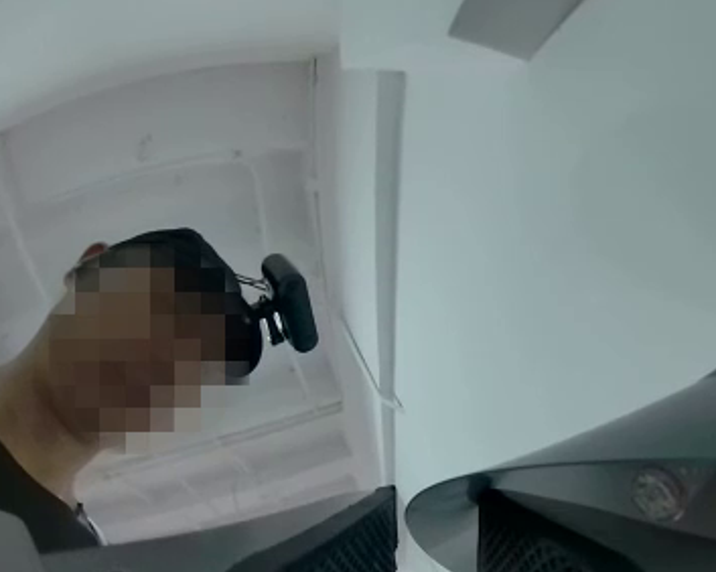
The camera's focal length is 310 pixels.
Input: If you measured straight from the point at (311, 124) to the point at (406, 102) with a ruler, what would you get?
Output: Around 39 inches.
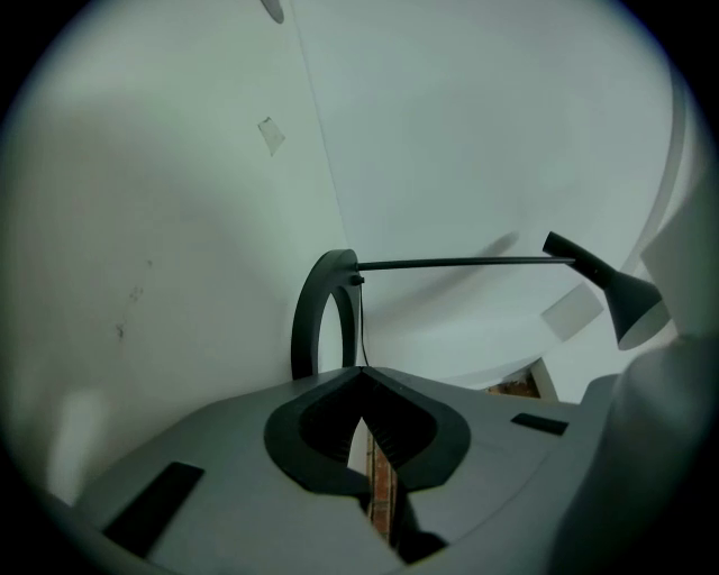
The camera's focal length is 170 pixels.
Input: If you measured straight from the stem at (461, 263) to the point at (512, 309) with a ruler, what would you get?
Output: Around 17 inches.
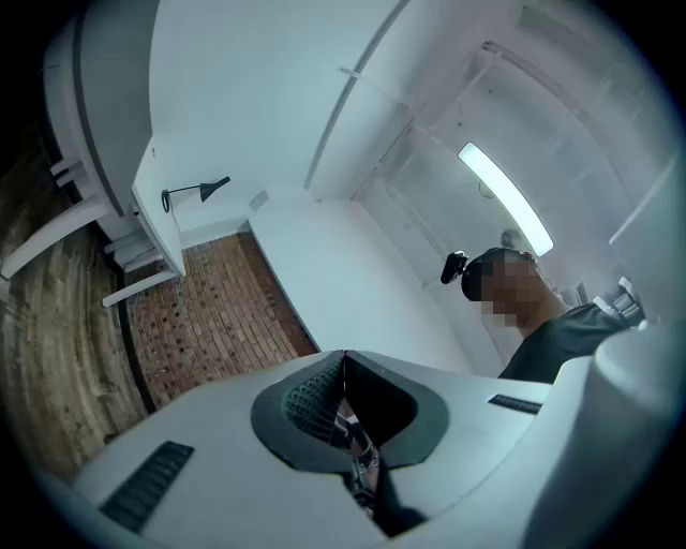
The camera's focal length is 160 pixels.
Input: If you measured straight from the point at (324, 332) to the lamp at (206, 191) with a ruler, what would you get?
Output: Around 51 inches.
